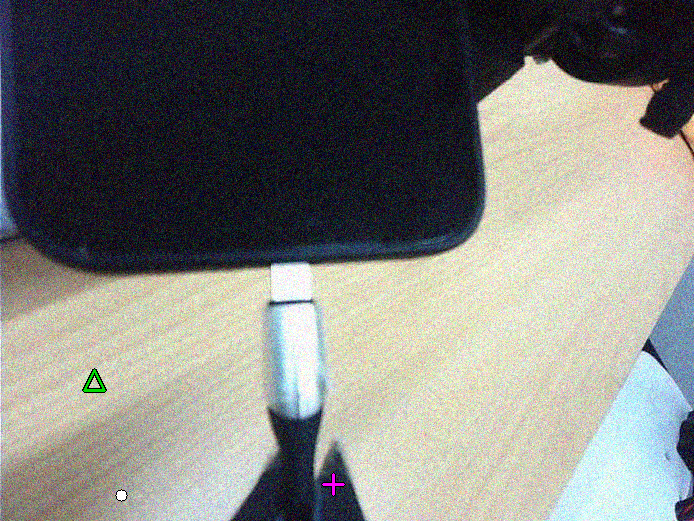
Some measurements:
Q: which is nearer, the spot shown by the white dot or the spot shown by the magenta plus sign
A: the spot shown by the magenta plus sign
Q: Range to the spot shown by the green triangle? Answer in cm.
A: 14 centimeters
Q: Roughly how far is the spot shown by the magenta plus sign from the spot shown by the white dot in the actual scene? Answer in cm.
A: 9 centimeters
